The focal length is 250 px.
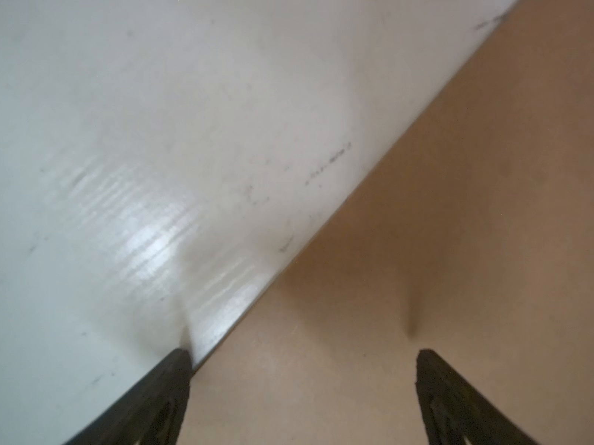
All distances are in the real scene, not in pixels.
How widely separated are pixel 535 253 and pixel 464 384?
2.60 inches

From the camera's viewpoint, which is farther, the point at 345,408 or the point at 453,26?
the point at 345,408

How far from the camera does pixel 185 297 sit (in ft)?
0.301

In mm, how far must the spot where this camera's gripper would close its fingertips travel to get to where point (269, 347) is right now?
15

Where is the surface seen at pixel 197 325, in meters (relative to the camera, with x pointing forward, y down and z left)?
(0.095, 0.036, 0.037)

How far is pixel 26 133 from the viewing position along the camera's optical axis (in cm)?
7.4

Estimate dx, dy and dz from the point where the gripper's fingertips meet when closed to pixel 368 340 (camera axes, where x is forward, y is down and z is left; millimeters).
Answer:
(9, -5, -28)

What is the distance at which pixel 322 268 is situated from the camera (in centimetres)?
9.4

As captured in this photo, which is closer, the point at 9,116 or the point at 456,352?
the point at 9,116

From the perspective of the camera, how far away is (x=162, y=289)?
3.54 inches

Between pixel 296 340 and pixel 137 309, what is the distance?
0.196ft

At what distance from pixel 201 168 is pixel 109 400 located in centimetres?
9.4

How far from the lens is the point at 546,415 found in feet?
0.413

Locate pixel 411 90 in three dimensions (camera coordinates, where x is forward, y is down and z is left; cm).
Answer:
(8.1, -4.1, -3.8)

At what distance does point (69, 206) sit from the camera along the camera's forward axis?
8.0cm

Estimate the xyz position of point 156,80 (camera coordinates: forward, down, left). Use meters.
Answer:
(0.074, -0.039, 0.041)

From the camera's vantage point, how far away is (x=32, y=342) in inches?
3.56

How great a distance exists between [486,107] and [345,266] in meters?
0.072

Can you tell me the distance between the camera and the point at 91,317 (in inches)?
3.55

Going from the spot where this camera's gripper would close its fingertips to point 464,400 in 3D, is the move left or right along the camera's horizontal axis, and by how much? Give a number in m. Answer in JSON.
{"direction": "right", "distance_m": 0.044}

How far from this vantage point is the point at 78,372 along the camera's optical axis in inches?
3.75

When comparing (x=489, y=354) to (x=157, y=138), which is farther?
(x=489, y=354)

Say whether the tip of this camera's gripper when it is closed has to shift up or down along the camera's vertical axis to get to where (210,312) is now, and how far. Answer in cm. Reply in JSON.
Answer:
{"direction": "up", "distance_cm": 1.9}

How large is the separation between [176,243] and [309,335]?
6.0 centimetres
